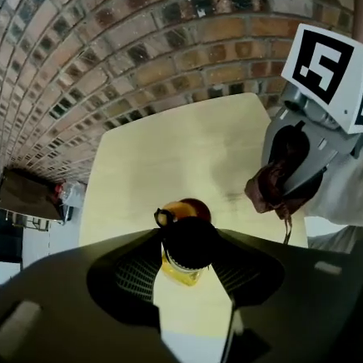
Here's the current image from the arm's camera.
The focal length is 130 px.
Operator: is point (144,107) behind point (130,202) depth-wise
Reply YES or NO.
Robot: YES
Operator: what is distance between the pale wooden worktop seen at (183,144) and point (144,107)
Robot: roughly 21.5 centimeters
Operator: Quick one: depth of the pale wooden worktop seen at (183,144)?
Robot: roughly 32.1 centimeters
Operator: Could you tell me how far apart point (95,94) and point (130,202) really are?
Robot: roughly 36.7 centimeters
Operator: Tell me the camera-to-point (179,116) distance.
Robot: roughly 36.2 centimeters
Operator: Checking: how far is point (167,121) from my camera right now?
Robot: roughly 37.1 centimeters
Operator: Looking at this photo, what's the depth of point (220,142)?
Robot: roughly 28.8 centimeters
